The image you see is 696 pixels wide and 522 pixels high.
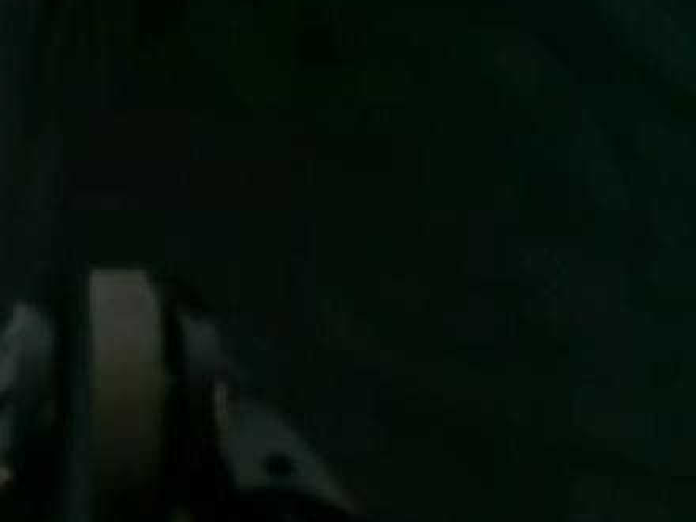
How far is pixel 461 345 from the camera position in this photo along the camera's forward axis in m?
0.223

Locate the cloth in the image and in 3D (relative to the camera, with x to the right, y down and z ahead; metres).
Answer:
[500,203], at (0.035, -0.013, 0.236)

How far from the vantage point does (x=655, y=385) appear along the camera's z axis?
0.848 feet

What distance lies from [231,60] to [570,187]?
10.0 centimetres

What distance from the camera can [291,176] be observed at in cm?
20.1

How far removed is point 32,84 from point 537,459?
152mm

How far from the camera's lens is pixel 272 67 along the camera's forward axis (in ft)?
0.663

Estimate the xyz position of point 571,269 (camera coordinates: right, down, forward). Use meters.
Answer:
(0.054, 0.004, 0.247)

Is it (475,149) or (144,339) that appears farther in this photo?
(475,149)

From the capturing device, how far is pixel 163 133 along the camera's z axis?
0.184m

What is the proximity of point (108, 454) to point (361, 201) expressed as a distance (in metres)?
0.130

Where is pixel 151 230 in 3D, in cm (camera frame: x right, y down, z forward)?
(-4.1, -0.7, 17.8)

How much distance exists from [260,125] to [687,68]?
14.0 centimetres

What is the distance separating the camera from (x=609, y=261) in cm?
25.5

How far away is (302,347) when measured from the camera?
7.72 inches

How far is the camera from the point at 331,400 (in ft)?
0.651

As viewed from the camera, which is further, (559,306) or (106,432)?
(559,306)

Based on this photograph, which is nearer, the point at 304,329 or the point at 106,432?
the point at 106,432
